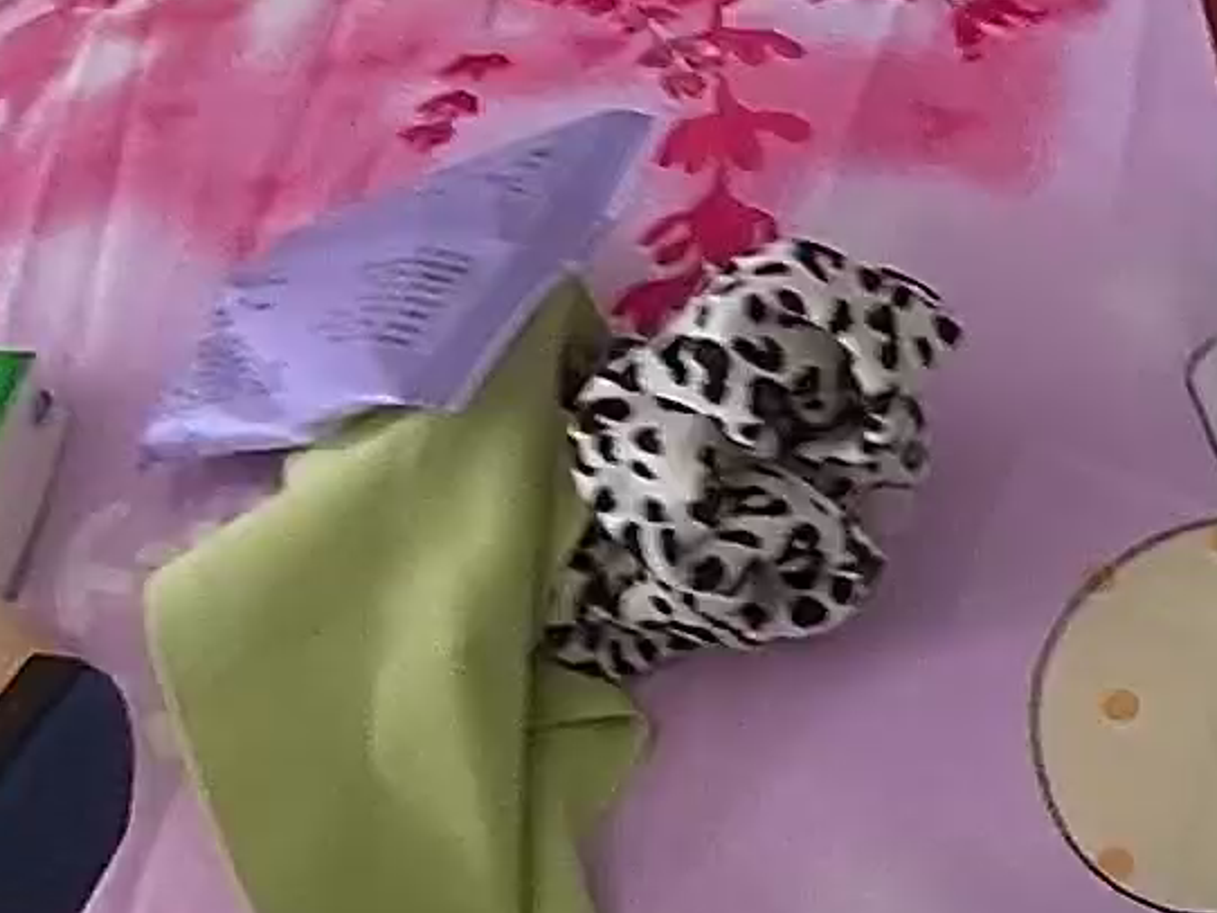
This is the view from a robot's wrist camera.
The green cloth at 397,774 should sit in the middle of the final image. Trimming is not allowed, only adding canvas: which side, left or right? Left
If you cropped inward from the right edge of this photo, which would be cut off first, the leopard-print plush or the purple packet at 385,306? The leopard-print plush
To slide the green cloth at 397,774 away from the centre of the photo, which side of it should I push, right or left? Right
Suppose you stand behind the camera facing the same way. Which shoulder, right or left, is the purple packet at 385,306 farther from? Right
